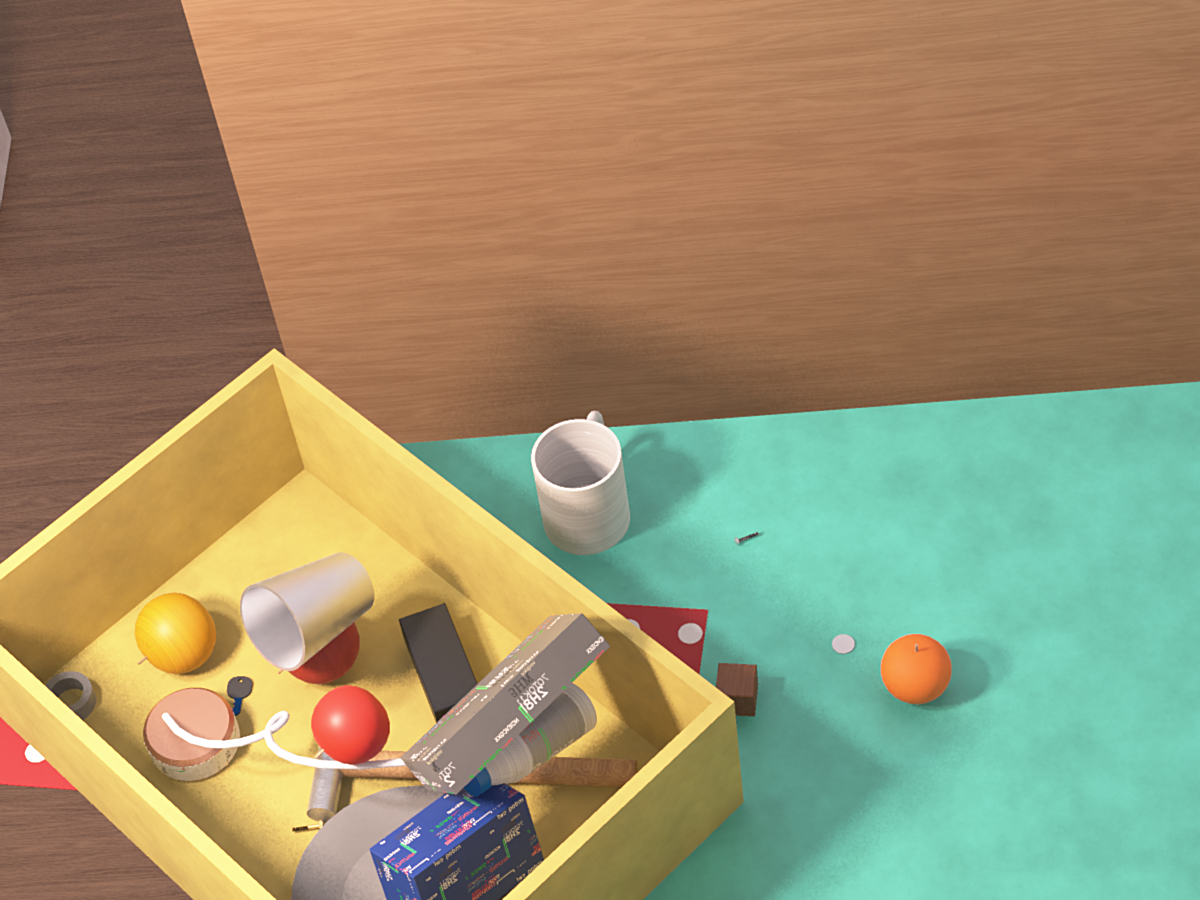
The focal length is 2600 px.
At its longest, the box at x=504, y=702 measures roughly 0.20 metres.
